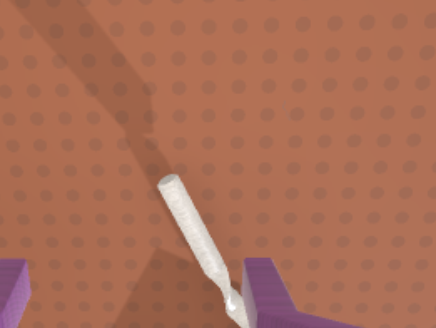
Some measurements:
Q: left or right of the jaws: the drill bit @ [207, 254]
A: right
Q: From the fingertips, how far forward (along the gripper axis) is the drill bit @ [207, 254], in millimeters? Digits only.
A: 15
